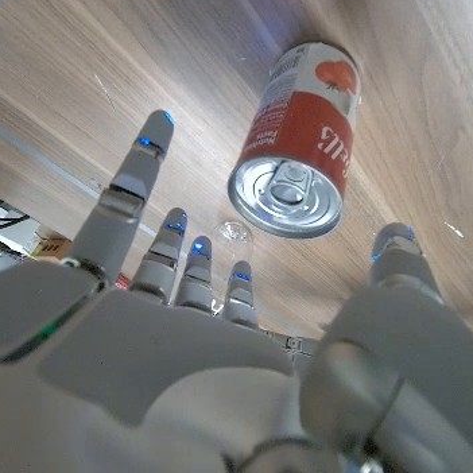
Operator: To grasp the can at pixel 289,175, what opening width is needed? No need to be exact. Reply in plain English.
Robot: Probably around 2 inches.
